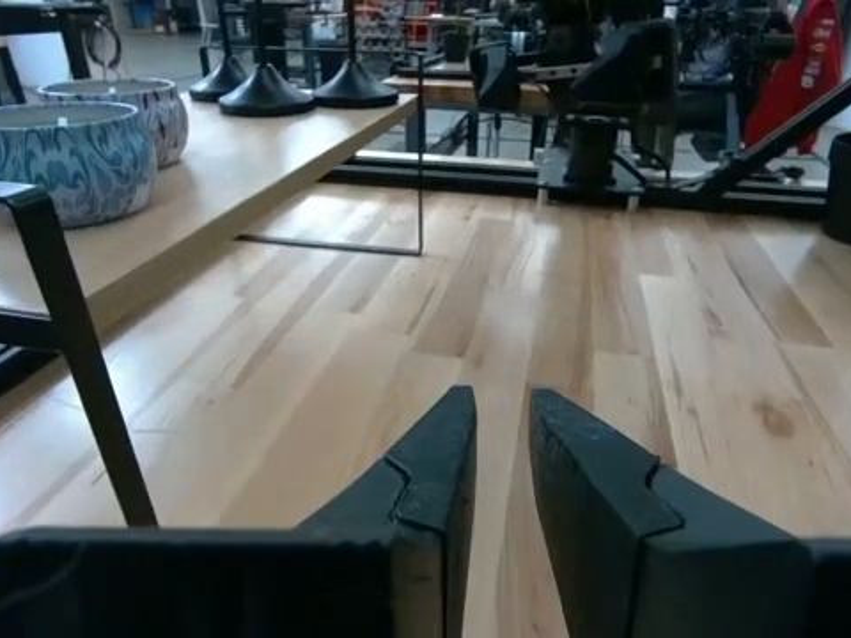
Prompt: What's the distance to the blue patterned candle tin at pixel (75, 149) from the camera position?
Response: 18.7cm.

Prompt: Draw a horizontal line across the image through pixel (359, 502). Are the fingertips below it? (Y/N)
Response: N.

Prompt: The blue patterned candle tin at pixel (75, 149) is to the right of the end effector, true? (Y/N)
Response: N.

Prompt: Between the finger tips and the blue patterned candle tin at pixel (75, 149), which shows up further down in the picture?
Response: The finger tips.

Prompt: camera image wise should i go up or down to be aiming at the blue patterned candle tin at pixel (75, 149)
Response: Up.

